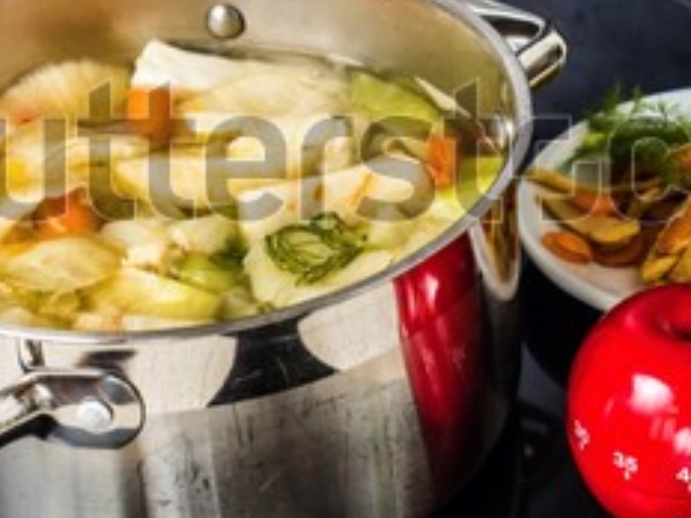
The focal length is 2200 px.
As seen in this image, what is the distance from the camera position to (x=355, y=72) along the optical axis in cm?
104

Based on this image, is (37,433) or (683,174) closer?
(37,433)

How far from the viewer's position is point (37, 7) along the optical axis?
1017mm

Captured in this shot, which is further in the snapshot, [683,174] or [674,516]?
[683,174]

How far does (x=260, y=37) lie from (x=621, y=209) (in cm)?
19

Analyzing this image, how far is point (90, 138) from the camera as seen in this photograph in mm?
1001

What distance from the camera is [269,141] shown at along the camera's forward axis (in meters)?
0.99

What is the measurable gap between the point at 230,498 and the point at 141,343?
0.29ft

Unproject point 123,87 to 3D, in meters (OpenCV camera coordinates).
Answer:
(-0.11, -0.08, 1.05)

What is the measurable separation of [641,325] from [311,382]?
0.14 metres

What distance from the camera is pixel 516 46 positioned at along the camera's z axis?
38.9 inches

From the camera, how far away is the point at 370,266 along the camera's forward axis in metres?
0.89

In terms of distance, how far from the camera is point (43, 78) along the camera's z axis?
1.04m

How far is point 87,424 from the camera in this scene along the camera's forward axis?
79cm

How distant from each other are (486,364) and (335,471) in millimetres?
83

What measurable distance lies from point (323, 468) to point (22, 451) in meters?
0.11

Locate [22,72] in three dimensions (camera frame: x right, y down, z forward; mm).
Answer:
(-154, -88, 1041)

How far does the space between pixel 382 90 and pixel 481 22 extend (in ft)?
0.36

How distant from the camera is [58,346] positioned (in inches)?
30.3

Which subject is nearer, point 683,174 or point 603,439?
point 603,439

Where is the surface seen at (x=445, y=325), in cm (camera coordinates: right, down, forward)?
(4, 3, 84)
